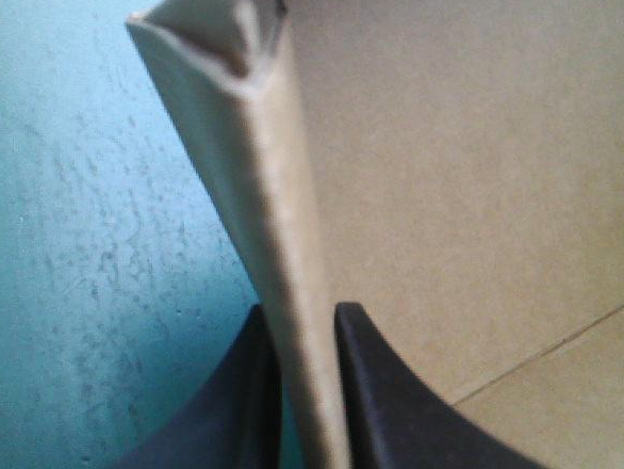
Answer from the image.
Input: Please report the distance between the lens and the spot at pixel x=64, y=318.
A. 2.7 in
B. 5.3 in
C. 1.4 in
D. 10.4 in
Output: D
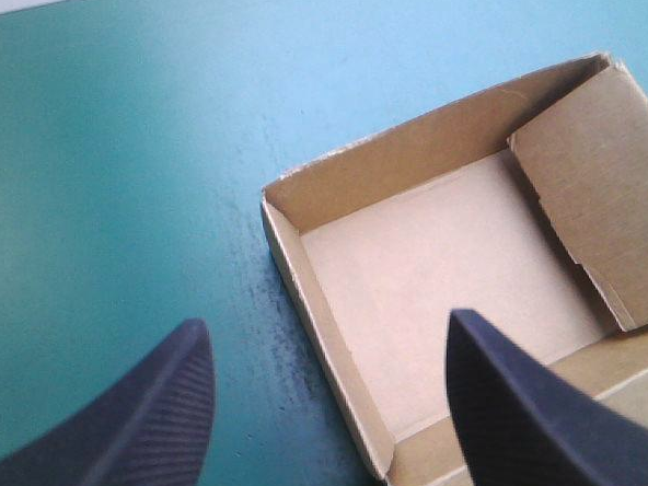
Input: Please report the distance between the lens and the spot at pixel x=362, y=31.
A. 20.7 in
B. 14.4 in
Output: A
